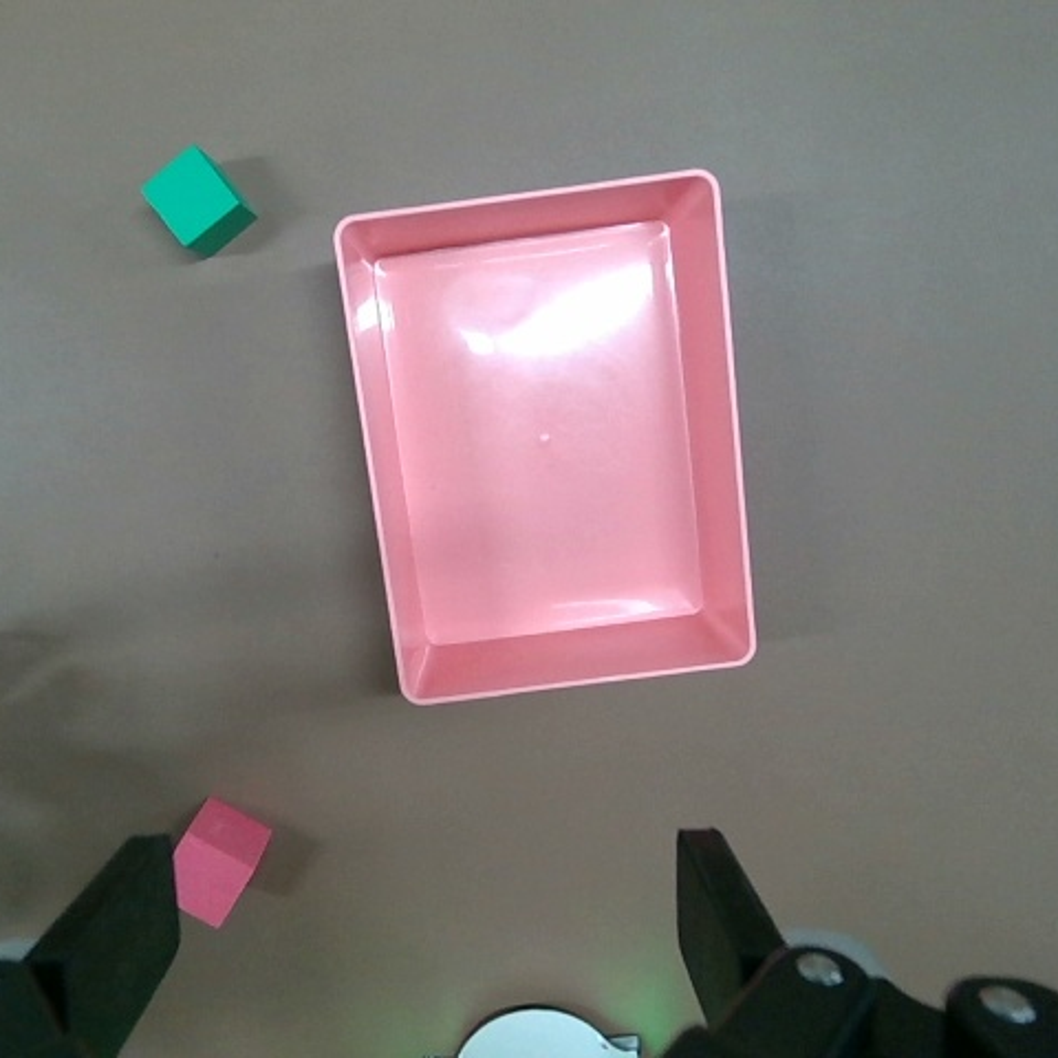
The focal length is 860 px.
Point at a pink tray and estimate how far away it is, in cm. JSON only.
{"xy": [726, 397], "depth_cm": 55.9}
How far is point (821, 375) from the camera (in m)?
0.63
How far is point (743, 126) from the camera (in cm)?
60.3
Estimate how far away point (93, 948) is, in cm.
11.8
